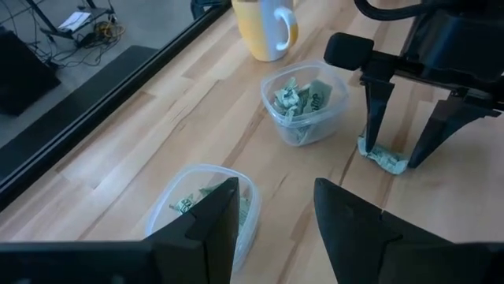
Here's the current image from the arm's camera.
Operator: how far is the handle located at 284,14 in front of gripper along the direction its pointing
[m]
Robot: 0.271
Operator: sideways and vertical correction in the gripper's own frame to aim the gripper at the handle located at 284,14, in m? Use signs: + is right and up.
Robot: (+0.028, +0.101)
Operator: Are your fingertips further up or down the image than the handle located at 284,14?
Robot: down
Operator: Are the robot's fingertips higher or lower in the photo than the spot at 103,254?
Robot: higher
